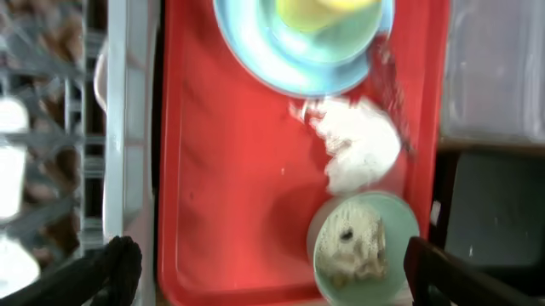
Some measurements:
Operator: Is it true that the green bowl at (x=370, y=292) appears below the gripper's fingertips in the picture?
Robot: Yes.
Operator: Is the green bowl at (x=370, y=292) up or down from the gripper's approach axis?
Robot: Shift down.
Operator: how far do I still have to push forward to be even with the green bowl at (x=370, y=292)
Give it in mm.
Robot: Around 133 millimeters forward.
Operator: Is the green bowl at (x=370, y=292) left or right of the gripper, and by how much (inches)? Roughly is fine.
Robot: 4 inches to the right or so.
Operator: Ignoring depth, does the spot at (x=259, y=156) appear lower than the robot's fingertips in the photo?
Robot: No.
